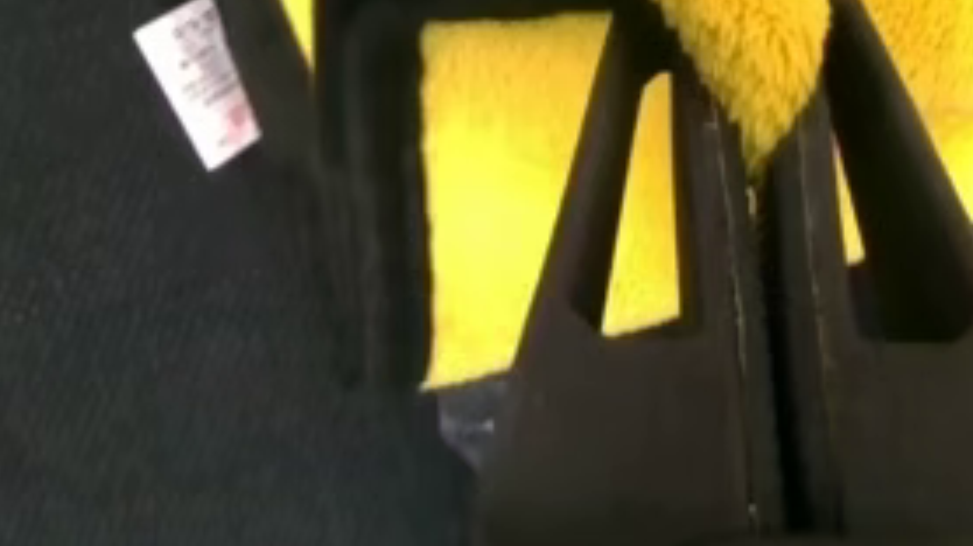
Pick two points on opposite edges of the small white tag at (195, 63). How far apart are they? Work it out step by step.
Real size ≈ 2.4 cm
Edges: (169, 10), (239, 151)
Apparent size = √((239 - 169)² + (151 - 10)²) = 157 px
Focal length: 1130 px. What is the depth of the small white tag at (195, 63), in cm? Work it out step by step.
Distance = focal length × real size / apparent size = 1130 × 2.4 / 157 = 17.3 cm
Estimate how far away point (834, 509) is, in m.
0.080
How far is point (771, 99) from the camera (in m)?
0.104
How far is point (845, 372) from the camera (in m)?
0.087
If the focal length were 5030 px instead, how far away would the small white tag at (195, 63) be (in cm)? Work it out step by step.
Distance = focal length × real size / apparent size = 5030 × 2.4 / 157 = 76.9 cm
